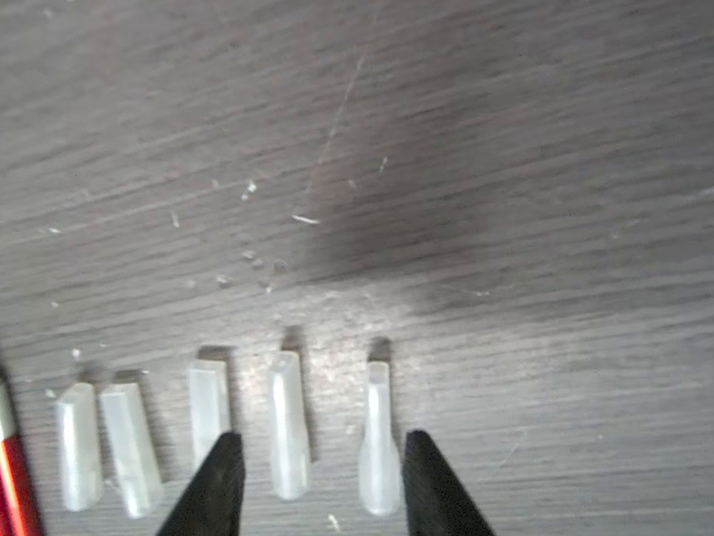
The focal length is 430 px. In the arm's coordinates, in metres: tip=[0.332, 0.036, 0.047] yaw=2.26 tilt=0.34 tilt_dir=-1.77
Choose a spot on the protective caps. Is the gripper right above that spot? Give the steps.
Protective caps: pixel (206, 399)
Spot straight below the gripper: (362, 360)
Gap right in the picture ≈ -0.049 m
Gap up in the picture ≈ -0.015 m
Picture right, in the arm's axes = (cos(yaw), sin(yaw)) = (cos(2.26), sin(2.26)) = (-0.636, 0.772)
Picture up, in the arm's axes = (-sin(yaw), cos(yaw)) = (-0.772, -0.636)
Move = gap right × picture right + gap up × picture up = -0.049 × (-0.636, 0.772) + (-0.015) × (-0.772, -0.636) = (0.043, -0.028) m
Goal = tip + move = (0.332, 0.036) + (0.043, -0.028) = (0.375, 0.008) m
Length of the move = √(0.043² + (-0.028)²) = 0.051 m
Lined up (within 0.02 m)? 0.051 ≥ 0.02, so no
